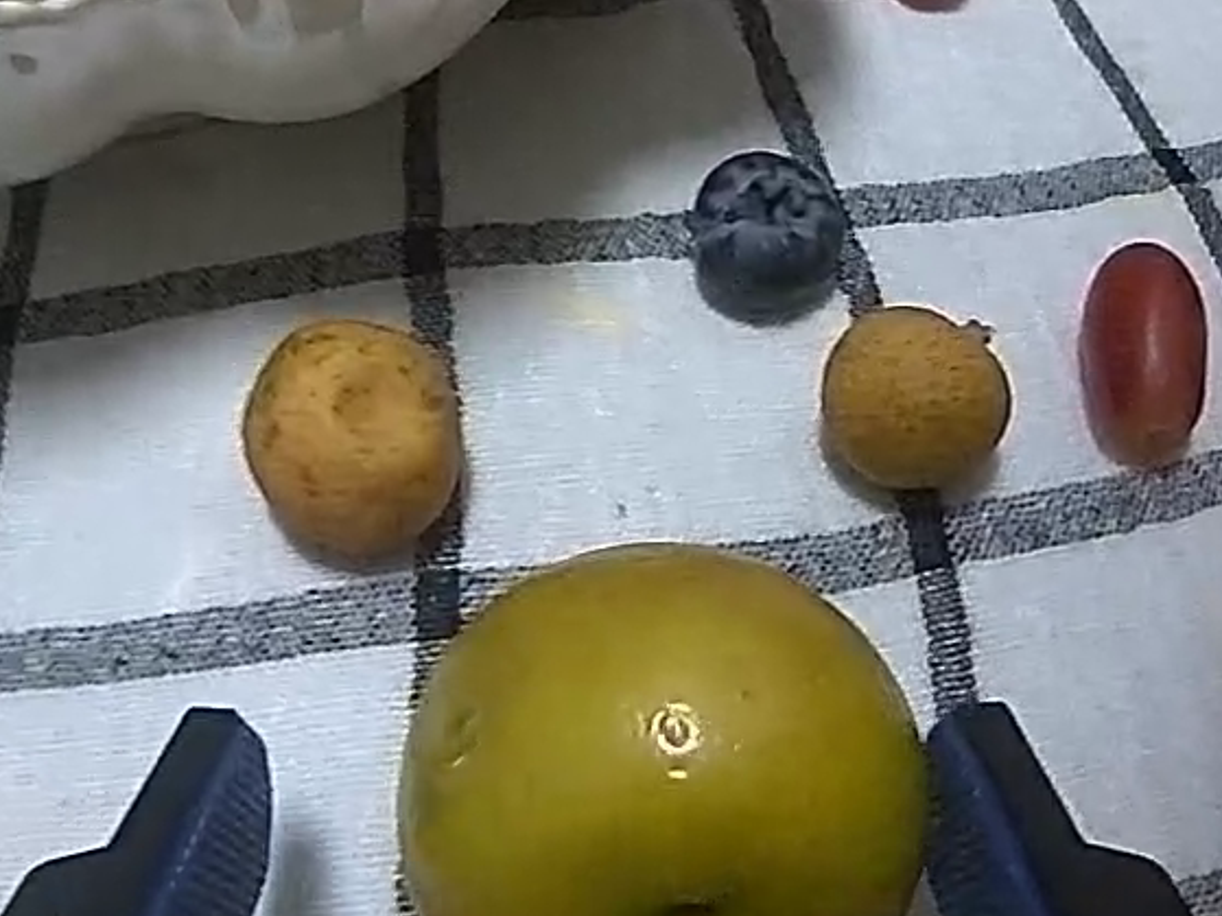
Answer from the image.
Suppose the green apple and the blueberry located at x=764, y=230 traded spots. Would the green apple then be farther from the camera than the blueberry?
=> yes
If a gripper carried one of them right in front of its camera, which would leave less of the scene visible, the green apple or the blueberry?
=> the green apple
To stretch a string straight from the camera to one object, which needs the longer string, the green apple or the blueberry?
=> the blueberry
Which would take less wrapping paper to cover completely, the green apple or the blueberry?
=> the blueberry
